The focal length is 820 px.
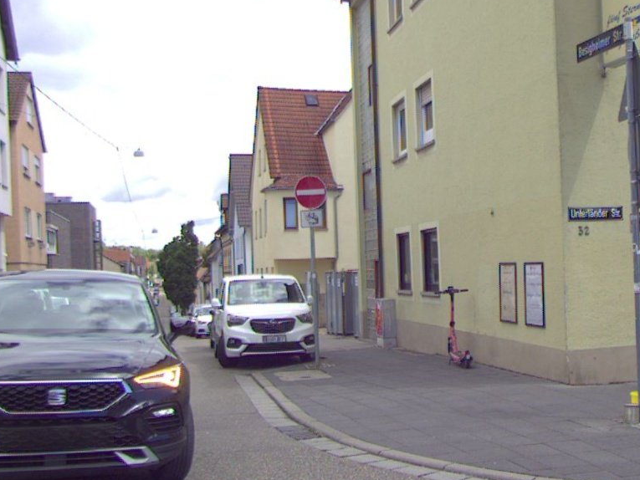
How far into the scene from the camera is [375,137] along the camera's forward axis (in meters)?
19.7

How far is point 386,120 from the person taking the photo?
18645 millimetres

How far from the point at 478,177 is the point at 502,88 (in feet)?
5.33

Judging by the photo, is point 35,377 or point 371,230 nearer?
point 35,377

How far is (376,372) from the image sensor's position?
1162 cm

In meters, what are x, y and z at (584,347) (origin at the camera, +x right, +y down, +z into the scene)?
(3.51, 1.37, 10.59)

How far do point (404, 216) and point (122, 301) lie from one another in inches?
380

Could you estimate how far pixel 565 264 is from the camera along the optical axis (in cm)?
1058

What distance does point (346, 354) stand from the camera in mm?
14773

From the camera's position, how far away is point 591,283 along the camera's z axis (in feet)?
35.1

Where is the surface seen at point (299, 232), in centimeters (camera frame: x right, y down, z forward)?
(-82, -30, 3658)

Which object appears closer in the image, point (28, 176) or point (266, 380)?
point (266, 380)

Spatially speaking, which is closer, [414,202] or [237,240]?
[414,202]

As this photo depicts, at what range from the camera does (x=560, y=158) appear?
34.7 ft

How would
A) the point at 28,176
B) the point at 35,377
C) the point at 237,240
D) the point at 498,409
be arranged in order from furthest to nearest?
the point at 237,240, the point at 28,176, the point at 498,409, the point at 35,377

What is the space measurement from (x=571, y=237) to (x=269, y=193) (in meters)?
26.8

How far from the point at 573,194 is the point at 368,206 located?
10.7 metres

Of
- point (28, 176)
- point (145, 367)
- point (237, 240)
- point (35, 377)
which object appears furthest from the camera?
point (237, 240)

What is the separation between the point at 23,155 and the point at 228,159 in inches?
632

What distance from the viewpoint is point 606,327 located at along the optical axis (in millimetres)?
10719

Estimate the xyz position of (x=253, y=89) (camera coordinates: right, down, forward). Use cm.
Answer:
(-331, -735, 4291)

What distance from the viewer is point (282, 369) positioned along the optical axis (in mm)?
13153

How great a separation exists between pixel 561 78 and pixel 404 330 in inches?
321
